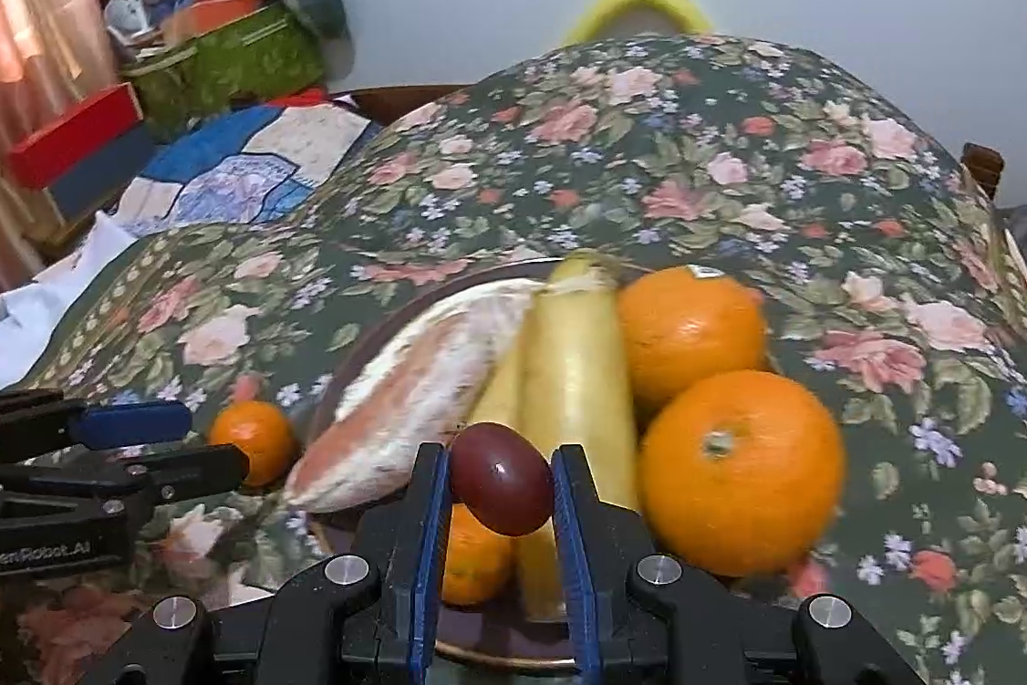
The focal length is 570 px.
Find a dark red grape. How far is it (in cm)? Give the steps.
Location: (503, 480)
Endpoints: (472, 515), (530, 443)
Apparent size = sqrt((530 - 472)^2 + (515 - 443)^2) = 92 px
Real size ≈ 2.0 cm
Depth = focal length * real size / apparent size = 570 * 2.0 / 92 = 12.4 cm
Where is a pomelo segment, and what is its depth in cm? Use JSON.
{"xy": [411, 407], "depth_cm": 18.7}
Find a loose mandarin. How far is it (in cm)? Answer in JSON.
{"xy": [252, 439], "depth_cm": 21.4}
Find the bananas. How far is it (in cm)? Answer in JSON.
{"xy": [575, 379], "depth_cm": 16.9}
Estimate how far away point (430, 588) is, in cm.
8.0
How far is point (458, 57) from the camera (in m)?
1.484
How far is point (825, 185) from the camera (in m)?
0.389
